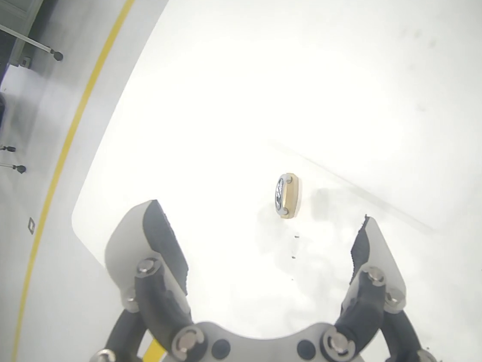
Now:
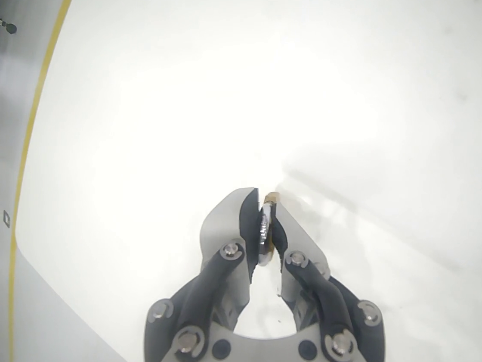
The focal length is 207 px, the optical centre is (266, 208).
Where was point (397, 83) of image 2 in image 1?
[377, 102]
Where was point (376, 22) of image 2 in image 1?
[363, 64]
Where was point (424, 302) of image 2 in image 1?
[406, 260]
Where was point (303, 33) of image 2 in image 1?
[314, 71]
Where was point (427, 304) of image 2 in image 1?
[409, 261]
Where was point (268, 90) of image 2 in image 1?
[290, 107]
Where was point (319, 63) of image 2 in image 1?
[325, 90]
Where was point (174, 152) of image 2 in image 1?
[220, 149]
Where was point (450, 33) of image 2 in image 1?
[414, 68]
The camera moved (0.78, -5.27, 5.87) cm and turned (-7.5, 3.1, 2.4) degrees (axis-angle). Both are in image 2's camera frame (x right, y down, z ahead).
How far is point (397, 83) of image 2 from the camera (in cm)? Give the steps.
Same point in image 1: (377, 102)
Lens distortion: too large to triangulate
Depth by eye: about 13.4 cm
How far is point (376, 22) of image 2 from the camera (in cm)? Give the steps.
Same point in image 1: (363, 64)
Lens distortion: too large to triangulate
Depth by eye: about 13.1 cm
